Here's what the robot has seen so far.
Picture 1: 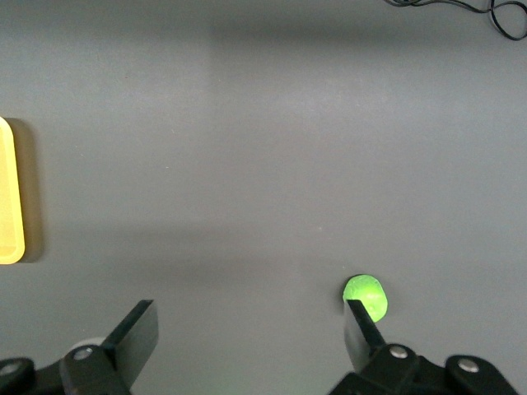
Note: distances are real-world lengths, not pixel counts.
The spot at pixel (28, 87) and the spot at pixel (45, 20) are 112 mm apart.
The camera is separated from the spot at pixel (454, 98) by 528 mm.
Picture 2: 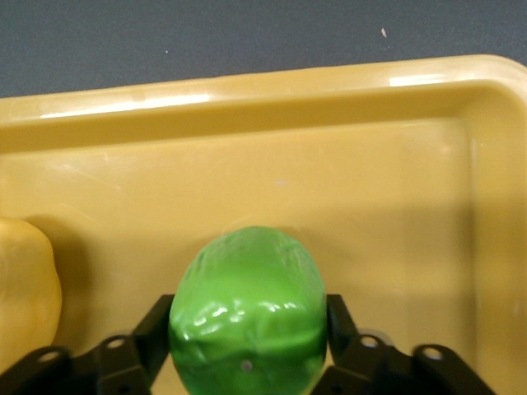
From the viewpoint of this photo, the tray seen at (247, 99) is 164 mm away.
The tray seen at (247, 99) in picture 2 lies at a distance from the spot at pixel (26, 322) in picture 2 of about 159 mm.
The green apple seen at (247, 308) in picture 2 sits 117 mm from the camera.
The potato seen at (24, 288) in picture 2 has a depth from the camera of 162 mm.
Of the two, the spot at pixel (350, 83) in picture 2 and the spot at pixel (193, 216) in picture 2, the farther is the spot at pixel (193, 216) in picture 2.
